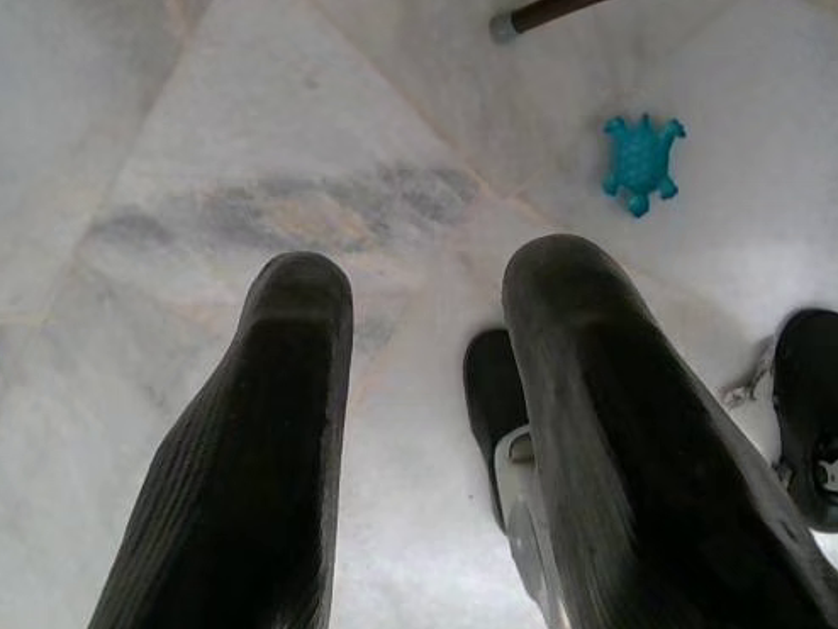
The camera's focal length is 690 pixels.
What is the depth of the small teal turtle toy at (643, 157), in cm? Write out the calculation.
Real size ~ 8.6 cm
Edges: (642, 214), (645, 116)
Size in pixels = sqrt((645 - 642)**2 + (214 - 116)**2) = 98 px
Distance from the camera = focal length * real size / size in pixels = 690 * 8.6 / 98 = 60.6 cm
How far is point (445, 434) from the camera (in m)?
0.622
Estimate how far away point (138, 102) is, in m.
0.655
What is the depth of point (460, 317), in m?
0.623
